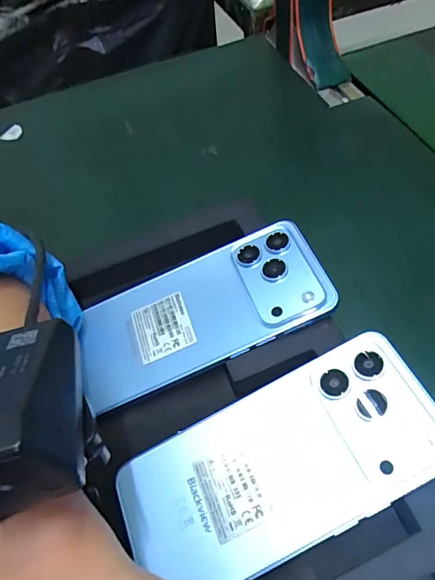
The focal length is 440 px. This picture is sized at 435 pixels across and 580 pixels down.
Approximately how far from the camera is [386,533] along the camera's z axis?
0.638 feet

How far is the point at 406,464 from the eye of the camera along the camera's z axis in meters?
0.200

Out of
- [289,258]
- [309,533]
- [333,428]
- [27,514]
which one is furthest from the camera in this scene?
[289,258]

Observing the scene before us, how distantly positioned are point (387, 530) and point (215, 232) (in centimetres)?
20.7

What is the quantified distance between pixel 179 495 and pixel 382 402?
0.367ft

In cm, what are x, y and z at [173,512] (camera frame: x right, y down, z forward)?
(-2.1, 11.0, 21.9)

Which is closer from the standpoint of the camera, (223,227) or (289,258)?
(289,258)

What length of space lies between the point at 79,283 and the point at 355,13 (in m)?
0.544

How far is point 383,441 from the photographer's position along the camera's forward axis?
20.7cm

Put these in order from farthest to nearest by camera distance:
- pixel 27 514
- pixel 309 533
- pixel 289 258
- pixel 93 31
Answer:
pixel 93 31, pixel 289 258, pixel 309 533, pixel 27 514

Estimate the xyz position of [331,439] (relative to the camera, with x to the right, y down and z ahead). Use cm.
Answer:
(5.7, 7.4, 21.7)

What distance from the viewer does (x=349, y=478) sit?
20.5 cm

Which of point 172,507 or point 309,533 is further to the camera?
point 172,507

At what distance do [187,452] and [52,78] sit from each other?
0.544 m

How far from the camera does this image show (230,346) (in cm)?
25.7

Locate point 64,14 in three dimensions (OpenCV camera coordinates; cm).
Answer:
(-18.8, -34.0, 54.9)

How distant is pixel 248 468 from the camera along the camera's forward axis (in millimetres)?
220

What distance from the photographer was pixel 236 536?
20.6 centimetres

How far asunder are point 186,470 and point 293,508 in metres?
0.057

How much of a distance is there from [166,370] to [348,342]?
106 mm

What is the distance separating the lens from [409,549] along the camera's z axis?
0.623 ft

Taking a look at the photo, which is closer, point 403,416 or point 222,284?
point 403,416

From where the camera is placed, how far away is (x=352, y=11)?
582 millimetres
